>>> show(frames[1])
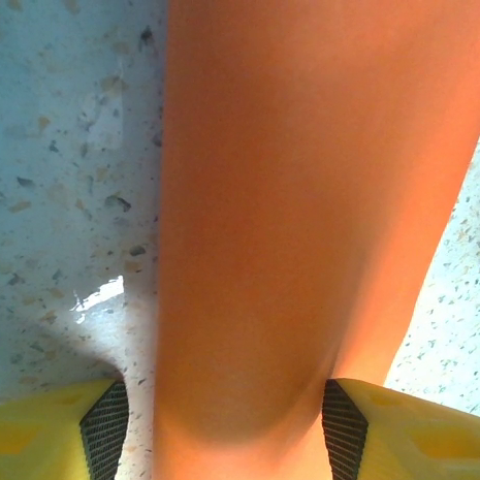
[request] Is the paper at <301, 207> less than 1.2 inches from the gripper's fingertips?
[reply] No
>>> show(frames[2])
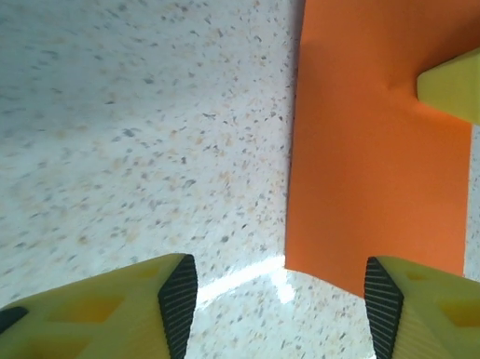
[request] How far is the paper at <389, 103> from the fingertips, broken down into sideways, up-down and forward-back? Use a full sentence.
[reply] The arm brings its fingertips to the paper at <389, 103> by translating the gripper 2.3 inches to the right, 0.0 inches up and 4.6 inches forward.
